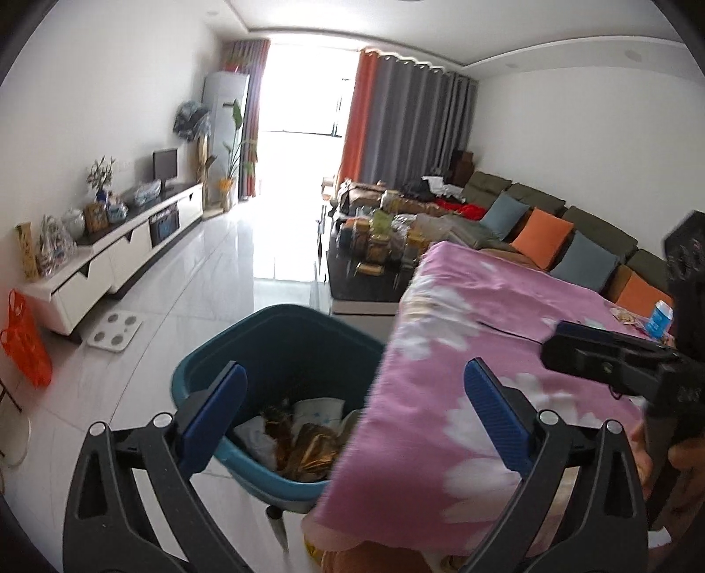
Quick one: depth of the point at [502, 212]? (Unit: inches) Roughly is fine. 82 inches
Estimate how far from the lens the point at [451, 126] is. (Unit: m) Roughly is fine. 3.28 meters
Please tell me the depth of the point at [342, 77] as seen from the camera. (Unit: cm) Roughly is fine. 295 centimeters
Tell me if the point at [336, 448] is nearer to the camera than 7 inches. No
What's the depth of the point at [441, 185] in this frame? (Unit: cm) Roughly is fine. 287 centimeters
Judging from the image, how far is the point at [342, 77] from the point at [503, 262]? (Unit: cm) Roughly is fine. 380 centimeters
